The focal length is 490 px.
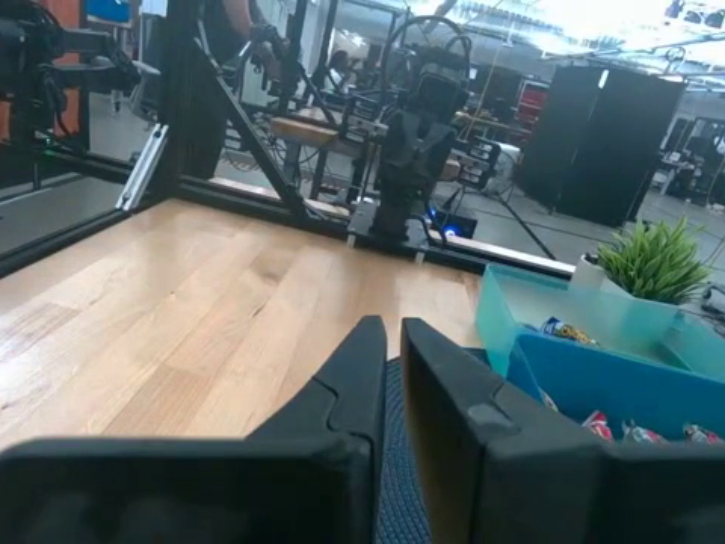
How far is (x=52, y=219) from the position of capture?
591 mm

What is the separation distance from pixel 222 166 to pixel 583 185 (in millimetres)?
4827

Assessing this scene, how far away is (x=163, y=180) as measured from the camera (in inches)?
30.41

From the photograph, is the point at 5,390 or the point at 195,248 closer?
the point at 5,390

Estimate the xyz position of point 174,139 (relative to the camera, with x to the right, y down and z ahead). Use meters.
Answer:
(-0.299, -0.210, 0.758)

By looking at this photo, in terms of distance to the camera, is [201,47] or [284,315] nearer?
[284,315]

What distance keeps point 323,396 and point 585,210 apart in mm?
5497

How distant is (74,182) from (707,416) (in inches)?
35.29

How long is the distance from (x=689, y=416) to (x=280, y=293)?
1.363 feet

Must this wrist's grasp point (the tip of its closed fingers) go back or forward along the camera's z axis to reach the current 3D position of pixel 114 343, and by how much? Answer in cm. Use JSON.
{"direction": "forward", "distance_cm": 28.2}

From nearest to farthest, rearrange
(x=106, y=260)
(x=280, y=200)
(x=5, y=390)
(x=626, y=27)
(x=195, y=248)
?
(x=5, y=390)
(x=106, y=260)
(x=195, y=248)
(x=280, y=200)
(x=626, y=27)

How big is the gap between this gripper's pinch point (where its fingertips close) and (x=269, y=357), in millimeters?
339

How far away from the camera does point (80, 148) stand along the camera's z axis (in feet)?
2.705

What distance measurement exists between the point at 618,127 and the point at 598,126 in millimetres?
180

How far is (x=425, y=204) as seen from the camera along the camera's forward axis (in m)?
0.754

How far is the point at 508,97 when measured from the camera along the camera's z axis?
4777mm

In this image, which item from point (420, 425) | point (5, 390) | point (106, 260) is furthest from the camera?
point (106, 260)

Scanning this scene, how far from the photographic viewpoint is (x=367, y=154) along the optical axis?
616 mm

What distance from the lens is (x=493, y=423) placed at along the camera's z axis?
64 mm

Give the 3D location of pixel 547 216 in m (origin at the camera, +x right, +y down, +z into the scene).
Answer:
(1.951, -0.584, 5.212)

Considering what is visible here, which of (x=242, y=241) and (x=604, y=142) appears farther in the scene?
(x=604, y=142)

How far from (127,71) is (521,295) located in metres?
0.845

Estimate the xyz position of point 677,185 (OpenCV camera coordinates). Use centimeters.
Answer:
(310.3, -85.8, 487.7)

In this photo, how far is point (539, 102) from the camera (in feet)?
16.231

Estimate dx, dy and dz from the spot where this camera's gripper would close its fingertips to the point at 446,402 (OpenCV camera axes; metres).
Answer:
(0.007, 0.002, -0.035)

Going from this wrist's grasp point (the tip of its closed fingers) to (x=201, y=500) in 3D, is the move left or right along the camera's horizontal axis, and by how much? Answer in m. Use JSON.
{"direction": "left", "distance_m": 0.017}

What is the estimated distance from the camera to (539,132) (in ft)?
16.945
